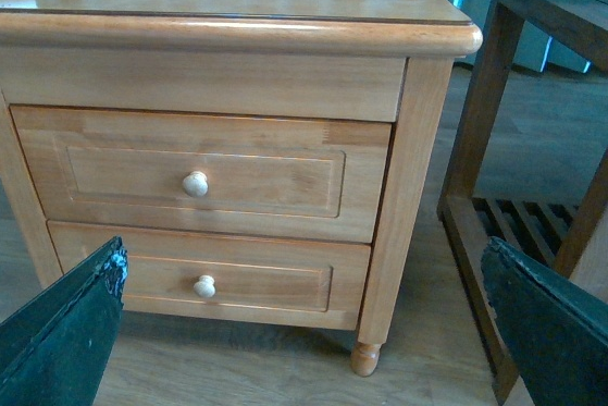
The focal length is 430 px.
<question>In tool terms, how much left/right and up/down until the tool tip points at the shallower drawer at [239, 275]? In mm, please. A rough figure will do. Answer in a sentence.</question>
<answer>Centering the claw on the shallower drawer at [239, 275] means moving it 34 mm to the left and 324 mm down.</answer>
<question>How deep is the shallower drawer at [239, 275] relative to the fingertips, in the gripper's pointing direction? In mm, please. A rough figure will do. Answer in a sentence.</question>
<answer>Only counting the approach direction, the shallower drawer at [239, 275] is forward of the fingertip plane by 301 mm.</answer>
